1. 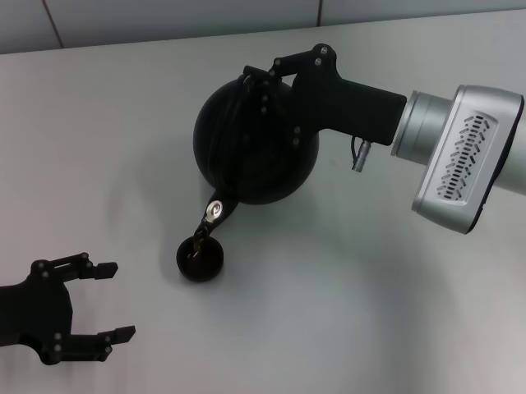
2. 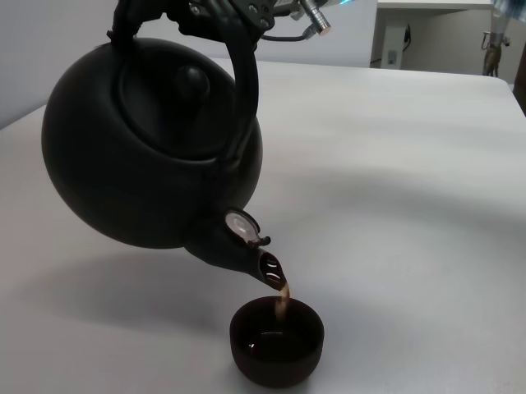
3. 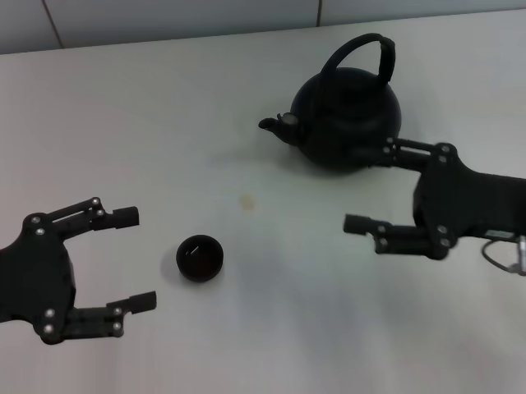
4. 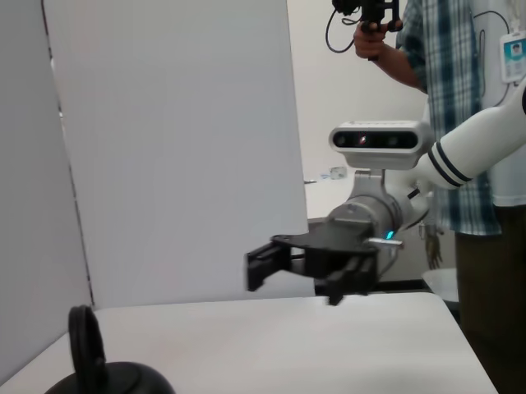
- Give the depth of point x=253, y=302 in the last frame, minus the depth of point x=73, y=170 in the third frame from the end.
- 602 mm
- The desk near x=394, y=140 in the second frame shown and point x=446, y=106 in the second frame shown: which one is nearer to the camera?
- the desk near x=394, y=140 in the second frame shown
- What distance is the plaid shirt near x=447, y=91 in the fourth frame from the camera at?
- 1073 mm
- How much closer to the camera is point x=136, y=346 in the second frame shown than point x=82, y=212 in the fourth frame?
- 595 mm
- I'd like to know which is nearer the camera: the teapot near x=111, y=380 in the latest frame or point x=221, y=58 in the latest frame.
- the teapot near x=111, y=380 in the latest frame
